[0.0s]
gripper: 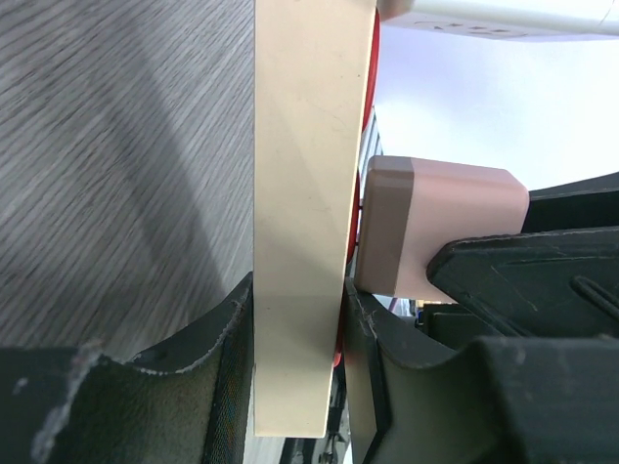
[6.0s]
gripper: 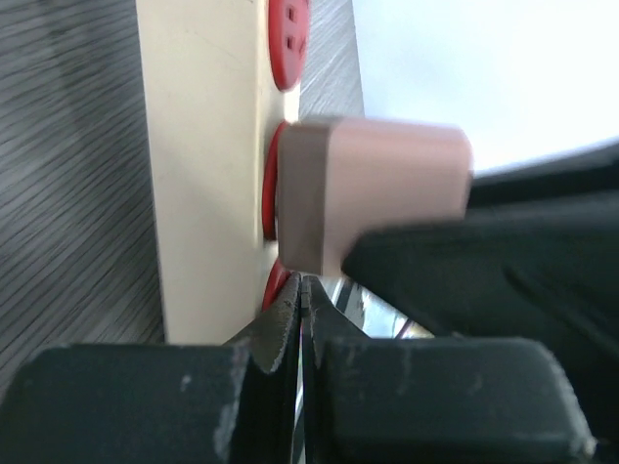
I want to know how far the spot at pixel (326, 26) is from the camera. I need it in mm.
Approximately 286 mm
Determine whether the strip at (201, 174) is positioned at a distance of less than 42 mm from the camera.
No
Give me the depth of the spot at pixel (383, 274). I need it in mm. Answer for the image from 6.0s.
Approximately 89 mm
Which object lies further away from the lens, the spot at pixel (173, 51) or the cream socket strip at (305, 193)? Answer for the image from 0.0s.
The spot at pixel (173, 51)
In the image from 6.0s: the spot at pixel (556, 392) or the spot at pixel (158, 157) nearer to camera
The spot at pixel (556, 392)
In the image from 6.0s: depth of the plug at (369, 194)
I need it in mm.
Approximately 89 mm
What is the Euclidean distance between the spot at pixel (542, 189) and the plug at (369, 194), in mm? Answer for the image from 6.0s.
Approximately 51 mm
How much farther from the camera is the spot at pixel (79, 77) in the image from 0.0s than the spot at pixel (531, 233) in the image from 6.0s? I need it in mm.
33 mm
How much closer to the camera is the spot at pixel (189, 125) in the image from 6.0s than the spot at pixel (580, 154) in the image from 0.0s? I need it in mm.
369 mm
